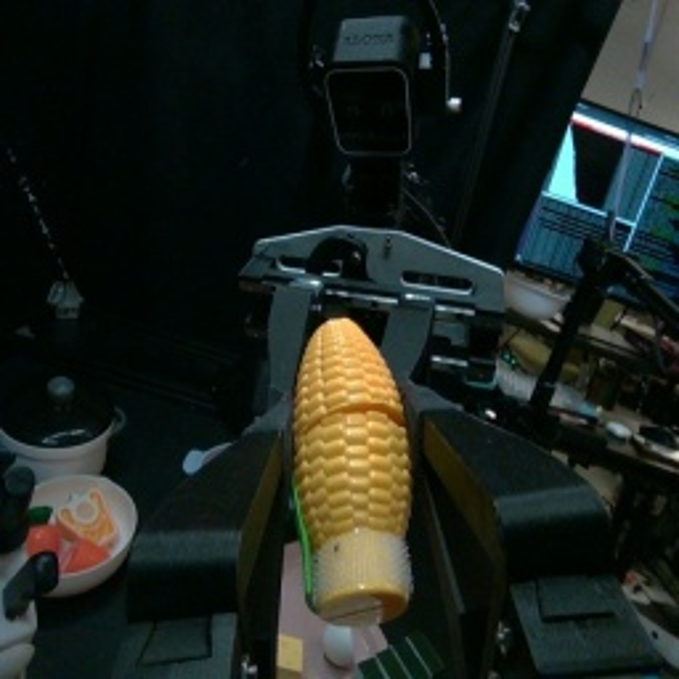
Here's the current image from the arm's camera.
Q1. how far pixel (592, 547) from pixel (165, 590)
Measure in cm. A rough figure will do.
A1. 7

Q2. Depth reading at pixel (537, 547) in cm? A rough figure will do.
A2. 7

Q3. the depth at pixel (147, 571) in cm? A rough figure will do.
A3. 7

